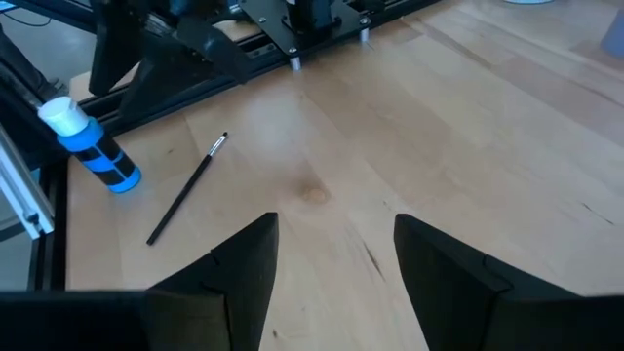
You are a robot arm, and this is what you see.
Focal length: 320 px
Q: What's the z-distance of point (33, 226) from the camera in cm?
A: Around 29.8 centimeters.
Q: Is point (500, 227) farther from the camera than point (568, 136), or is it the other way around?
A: Point (568, 136).
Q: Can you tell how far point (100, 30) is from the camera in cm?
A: Around 26.0 centimeters.
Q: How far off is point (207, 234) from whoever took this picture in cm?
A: Around 27.7 centimeters.
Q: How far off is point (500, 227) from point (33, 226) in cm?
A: Around 41.3 centimeters.
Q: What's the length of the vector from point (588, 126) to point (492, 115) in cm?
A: Around 8.0 centimeters.
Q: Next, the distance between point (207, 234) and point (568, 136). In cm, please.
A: Around 33.8 centimeters.
